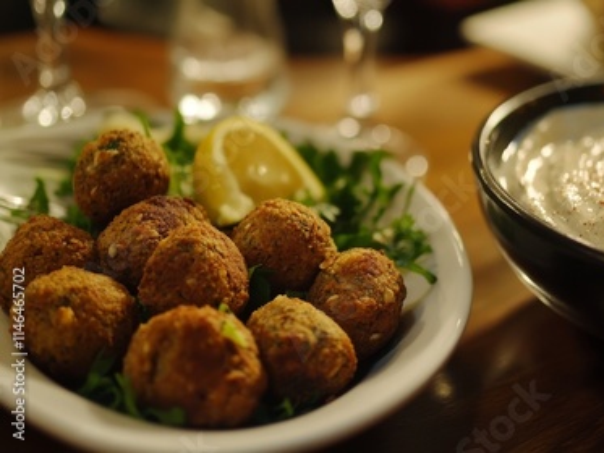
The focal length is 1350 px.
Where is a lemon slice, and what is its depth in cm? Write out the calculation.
Position in the image: (246, 170)
Endpoints: (191, 172), (308, 165)
Span in the image = sqrt((308 - 191)^2 + (172 - 165)^2) = 117 px
Real span: about 4.7 cm
Depth = focal length * real span / span in the image = 1350 * 4.7 / 117 = 54.2 cm
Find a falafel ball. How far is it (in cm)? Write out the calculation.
Position in the image: (196, 366)
Endpoints: (131, 342), (263, 392)
Span in the image = sqrt((263 - 131)^2 + (392 - 342)^2) = 141 px
Real span: about 4.4 cm
Depth = focal length * real span / span in the image = 1350 * 4.4 / 141 = 42.1 cm
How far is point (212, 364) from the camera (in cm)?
42.6
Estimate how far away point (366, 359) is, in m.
0.479
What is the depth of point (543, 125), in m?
0.573
